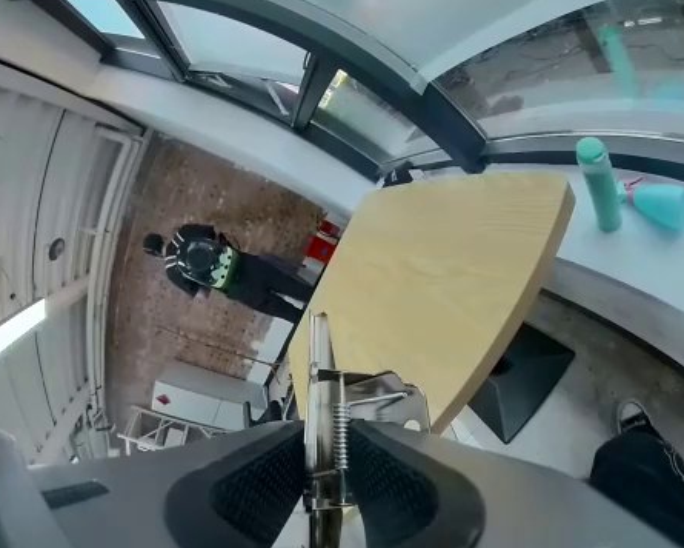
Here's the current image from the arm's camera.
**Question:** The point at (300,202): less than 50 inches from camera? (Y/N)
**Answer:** N

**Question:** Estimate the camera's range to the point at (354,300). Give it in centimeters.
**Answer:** 53.3

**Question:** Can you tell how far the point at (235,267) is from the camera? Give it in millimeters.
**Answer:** 1696

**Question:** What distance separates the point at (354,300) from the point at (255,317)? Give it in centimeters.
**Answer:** 281.1

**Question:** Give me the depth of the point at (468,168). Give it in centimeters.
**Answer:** 86.6

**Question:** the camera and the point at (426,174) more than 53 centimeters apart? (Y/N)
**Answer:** Y

